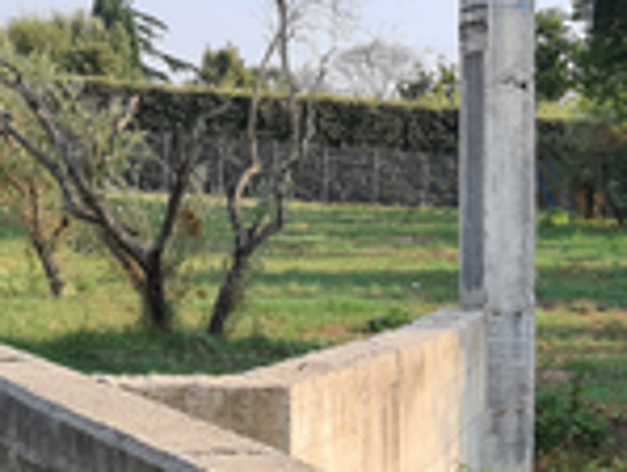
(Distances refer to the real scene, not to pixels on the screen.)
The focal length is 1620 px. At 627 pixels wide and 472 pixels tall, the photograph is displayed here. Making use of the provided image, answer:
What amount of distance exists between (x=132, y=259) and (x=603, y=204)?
28.0 m

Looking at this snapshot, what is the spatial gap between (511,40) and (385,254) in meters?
15.7

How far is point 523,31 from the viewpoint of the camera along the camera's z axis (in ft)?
30.2

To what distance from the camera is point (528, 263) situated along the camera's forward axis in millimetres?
9385

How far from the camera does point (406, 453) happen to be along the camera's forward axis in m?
7.37

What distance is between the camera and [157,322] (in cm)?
1306

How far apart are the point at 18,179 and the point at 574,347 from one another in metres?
6.03

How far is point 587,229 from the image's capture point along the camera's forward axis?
35550 millimetres

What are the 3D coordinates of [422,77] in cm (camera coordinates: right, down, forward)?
(90, -128, 1329)

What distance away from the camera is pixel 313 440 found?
19.8ft

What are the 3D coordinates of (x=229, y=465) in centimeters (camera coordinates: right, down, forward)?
(-18, 51, 371)

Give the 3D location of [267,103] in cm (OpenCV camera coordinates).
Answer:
(-112, -349, 4397)

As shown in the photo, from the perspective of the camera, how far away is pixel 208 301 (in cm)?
1543

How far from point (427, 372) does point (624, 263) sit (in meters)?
17.8

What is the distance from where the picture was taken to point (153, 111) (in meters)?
44.8

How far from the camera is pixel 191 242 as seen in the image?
14590 mm
